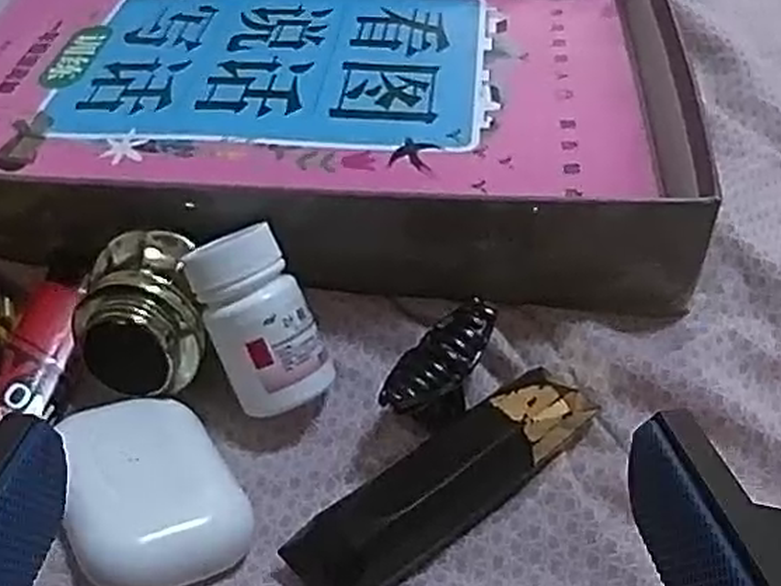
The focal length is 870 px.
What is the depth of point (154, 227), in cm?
24.2
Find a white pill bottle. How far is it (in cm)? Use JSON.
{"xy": [264, 332], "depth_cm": 21.3}
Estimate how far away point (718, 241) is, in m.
0.246
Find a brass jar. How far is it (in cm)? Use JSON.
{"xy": [138, 310], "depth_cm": 21.6}
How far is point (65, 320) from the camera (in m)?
0.242
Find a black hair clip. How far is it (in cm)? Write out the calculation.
Location: (438, 353)
Edge pixels: (414, 419), (467, 305)
Apparent span = sqrt((467 - 414)^2 + (419 - 305)^2) = 126 px
Actual span ≈ 3.2 cm
Distance from the camera = focal length * actual span / apparent span = 870 * 3.2 / 126 = 22.1 cm
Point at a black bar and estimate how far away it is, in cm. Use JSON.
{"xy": [438, 488], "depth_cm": 18.8}
